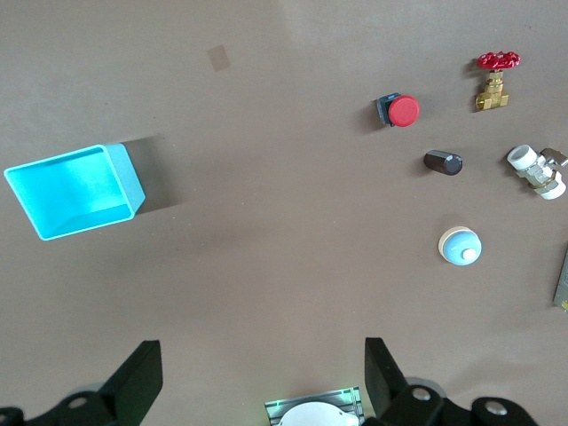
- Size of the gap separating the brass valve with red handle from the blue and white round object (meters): 0.185
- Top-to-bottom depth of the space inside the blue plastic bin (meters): 0.069
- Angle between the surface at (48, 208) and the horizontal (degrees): 86
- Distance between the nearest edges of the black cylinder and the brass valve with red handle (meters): 0.074
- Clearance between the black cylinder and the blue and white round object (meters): 0.114
